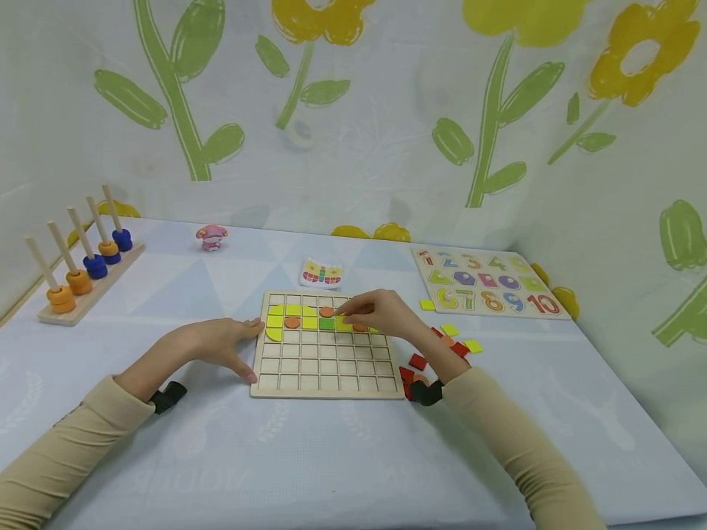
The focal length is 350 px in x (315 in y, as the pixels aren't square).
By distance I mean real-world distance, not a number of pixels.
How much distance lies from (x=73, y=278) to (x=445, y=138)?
719 millimetres

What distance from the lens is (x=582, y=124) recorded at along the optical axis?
746mm

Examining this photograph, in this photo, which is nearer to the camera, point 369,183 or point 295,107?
point 295,107

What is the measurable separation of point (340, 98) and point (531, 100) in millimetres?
375

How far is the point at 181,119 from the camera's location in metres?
0.624

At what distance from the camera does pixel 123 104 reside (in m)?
0.587

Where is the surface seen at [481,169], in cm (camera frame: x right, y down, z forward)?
(28.0, -23.3, 76.9)

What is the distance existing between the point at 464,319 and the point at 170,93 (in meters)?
0.702

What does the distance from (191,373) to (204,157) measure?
0.459 metres

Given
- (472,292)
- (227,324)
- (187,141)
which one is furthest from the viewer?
(472,292)

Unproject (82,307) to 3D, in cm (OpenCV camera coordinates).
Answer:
(-41.6, 7.3, 51.3)

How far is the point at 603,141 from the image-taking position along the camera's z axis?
2.355 feet

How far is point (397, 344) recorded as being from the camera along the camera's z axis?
582mm

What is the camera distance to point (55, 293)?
47.6 centimetres

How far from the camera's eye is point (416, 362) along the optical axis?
56.1 cm

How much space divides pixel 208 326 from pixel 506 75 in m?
0.709

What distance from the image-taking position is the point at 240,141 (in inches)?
26.28

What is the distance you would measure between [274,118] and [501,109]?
442 mm

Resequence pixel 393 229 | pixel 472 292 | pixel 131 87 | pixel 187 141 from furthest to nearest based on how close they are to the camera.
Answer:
1. pixel 393 229
2. pixel 472 292
3. pixel 187 141
4. pixel 131 87

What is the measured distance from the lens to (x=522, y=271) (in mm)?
831

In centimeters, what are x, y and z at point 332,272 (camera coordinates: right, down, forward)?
(-4.4, 1.8, 70.3)

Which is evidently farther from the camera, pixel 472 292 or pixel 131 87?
pixel 472 292

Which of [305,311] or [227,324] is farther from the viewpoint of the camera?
[305,311]
